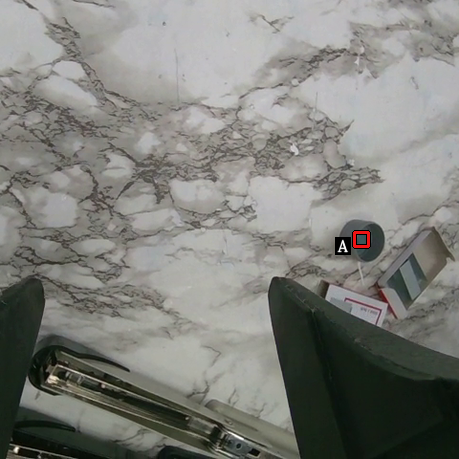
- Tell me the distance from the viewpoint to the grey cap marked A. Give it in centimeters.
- 31.9 centimetres.
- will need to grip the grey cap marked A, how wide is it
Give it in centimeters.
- 3.6 centimetres.
